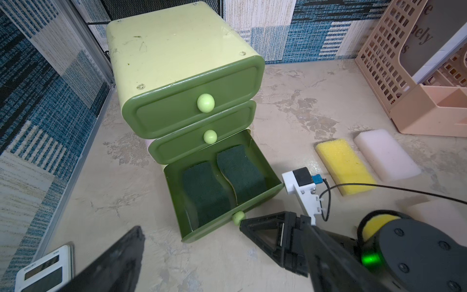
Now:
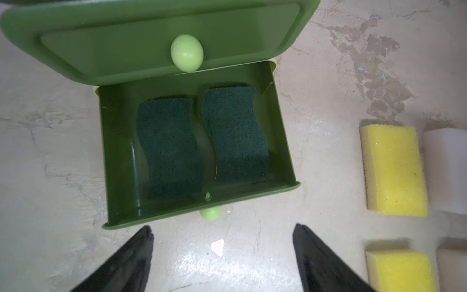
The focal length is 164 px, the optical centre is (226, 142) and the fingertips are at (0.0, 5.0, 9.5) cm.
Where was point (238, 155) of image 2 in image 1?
[246, 183]
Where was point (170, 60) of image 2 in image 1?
[203, 141]
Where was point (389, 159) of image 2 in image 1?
[337, 159]
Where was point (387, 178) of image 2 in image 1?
[341, 170]
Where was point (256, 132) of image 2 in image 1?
[252, 167]
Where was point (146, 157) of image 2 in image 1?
[192, 201]
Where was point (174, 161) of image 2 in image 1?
[210, 198]
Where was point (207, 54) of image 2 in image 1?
[217, 134]
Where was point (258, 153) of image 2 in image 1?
[257, 178]
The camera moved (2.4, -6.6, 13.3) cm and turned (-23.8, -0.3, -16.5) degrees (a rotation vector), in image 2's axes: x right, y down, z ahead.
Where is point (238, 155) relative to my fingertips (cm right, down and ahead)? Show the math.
Match in image 1: (246, 183)
Lens distortion: small, but non-square pixels can throw off triangulation
Depth ≈ 21.8 cm
Right of the camera ≈ 1.7 cm
Down from the camera ≈ 1.6 cm
Offset = (right, down, depth) - fingertips = (1.7, 1.6, 21.8) - (0.0, 5.0, 9.5) = (1.7, -3.4, 12.3) cm
Between the fingers? no
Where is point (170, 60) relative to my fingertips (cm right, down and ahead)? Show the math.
Match in image 1: (203, 141)
Lens distortion: small
Without the rotation = (203, 141) rotated by (23.8, 0.3, 16.5) degrees = (213, 62)
Disparity in x = 213 - 170 = 43 px
Pixels from centre = 213 - 226 = -13 px
Depth = (focal length * move right - pixels from centre * move ahead) / disparity = (164 * 2.4 - (-13) * 13.3) / 43 = (393.6 - (-172.9)) / 43 = 566.5 / 43 = 13.2 cm
Right of the camera ≈ -4.5 cm
Down from the camera ≈ -6.2 cm
Offset = (right, down, depth) - fingertips = (-4.5, -6.2, 13.2) - (0.0, 5.0, 9.5) = (-4.5, -11.2, 3.7) cm
Between the fingers? no
